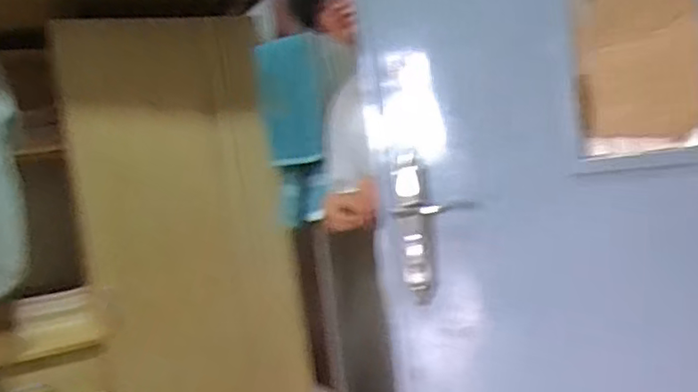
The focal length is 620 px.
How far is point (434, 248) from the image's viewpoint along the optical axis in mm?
1216

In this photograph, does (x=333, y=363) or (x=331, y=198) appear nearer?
(x=331, y=198)

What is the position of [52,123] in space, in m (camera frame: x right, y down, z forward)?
(-0.844, -0.206, 1.768)

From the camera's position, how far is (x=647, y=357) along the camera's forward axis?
3.811 ft

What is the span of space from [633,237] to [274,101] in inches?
38.62

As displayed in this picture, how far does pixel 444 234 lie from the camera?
1.199 m

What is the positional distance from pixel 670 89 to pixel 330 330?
1114 mm

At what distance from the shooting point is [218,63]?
180.6 centimetres

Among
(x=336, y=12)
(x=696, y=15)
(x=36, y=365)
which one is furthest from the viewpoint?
(x=36, y=365)

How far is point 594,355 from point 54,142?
4.957 ft

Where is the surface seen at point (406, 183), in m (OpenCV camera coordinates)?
(0.112, -0.023, 1.212)

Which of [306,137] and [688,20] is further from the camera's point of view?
[306,137]

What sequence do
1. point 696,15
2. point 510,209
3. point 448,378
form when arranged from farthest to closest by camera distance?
point 448,378 > point 510,209 > point 696,15

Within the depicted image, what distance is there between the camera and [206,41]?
1.771m

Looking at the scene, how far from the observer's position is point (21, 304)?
185.1 cm

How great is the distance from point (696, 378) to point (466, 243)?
1.552ft

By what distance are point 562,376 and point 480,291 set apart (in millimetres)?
236

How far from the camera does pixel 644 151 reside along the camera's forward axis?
1.000 meters

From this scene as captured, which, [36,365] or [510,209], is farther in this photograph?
[36,365]

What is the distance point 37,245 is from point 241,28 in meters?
0.858

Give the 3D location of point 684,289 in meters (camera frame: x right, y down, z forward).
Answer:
(0.585, 0.162, 1.086)

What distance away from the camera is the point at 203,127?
186.6 centimetres

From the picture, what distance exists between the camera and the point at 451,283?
1.234m
